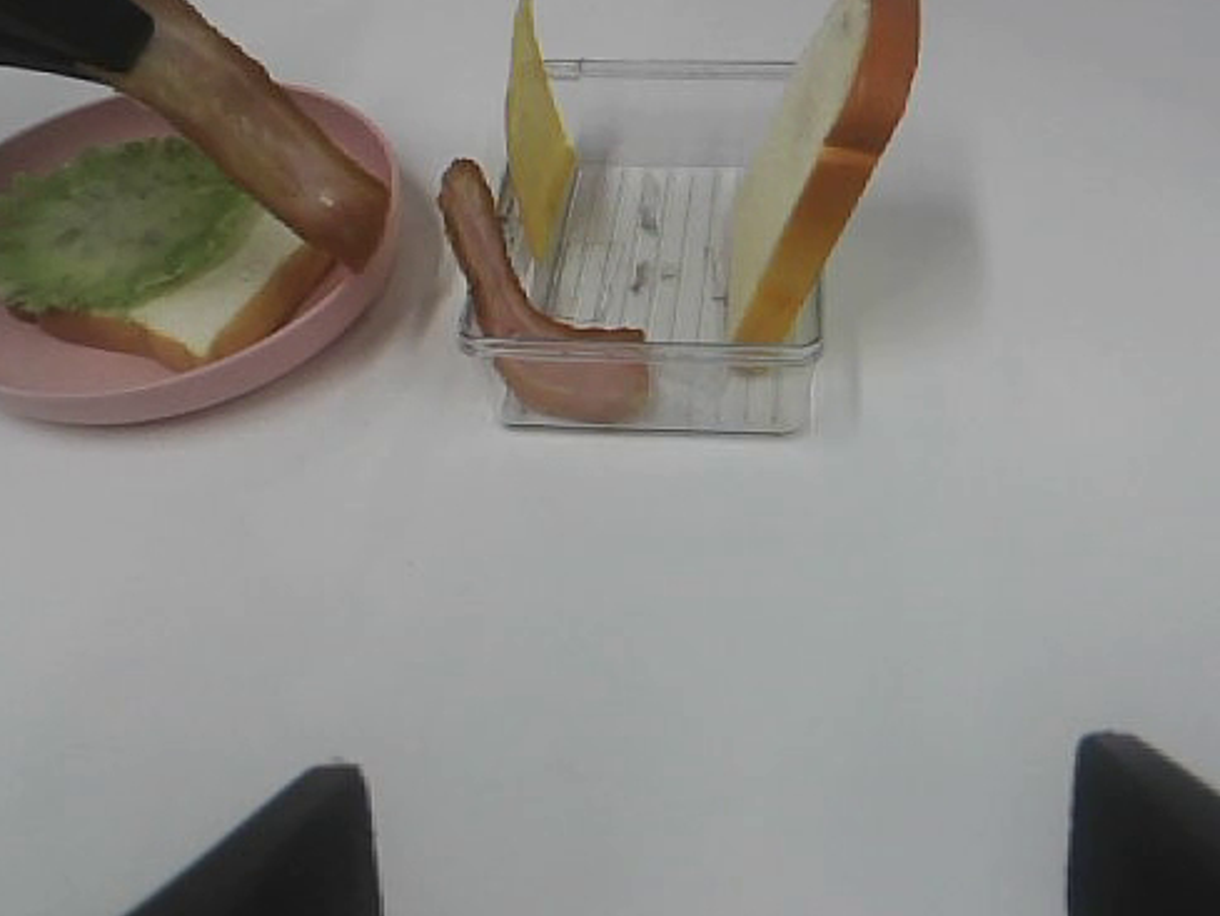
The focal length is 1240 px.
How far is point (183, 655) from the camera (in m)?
0.421
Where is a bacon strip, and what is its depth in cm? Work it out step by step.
Location: (218, 96)
Opposite edges: (210, 153), (268, 78)
Apparent span = √((268 − 210)² + (153 − 78)²) = 95 px
Real span ≈ 3.4 cm
Distance from the camera = focal length × real span ÷ apparent span = 1240 × 3.4 ÷ 95 = 44.4 cm
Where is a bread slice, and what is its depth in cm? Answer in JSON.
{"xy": [844, 96], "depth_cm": 41.5}
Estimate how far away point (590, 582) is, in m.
0.435
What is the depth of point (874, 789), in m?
0.381
